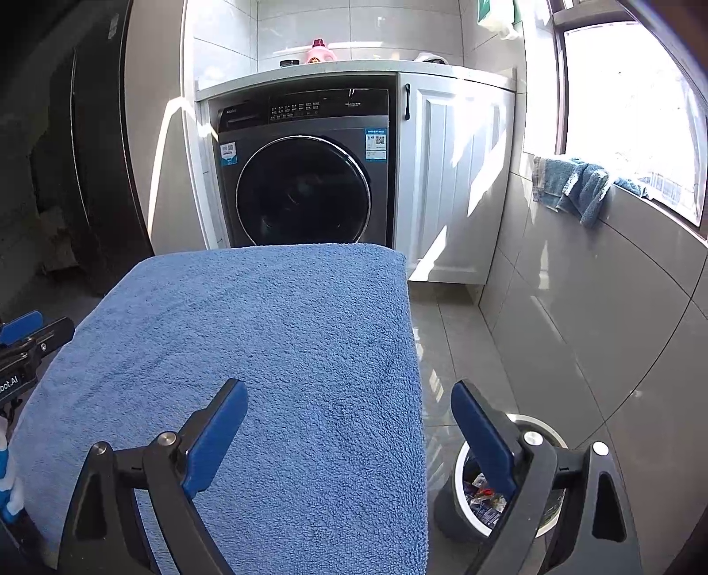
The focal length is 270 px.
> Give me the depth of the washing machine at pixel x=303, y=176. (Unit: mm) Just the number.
810
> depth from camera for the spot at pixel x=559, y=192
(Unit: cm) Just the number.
48.4
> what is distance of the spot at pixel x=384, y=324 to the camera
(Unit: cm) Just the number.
32.6
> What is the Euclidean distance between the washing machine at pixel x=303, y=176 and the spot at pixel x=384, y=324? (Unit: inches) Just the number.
27.1
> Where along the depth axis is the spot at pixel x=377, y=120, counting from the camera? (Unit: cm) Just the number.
69.7
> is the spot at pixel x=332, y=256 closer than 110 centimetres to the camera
Yes
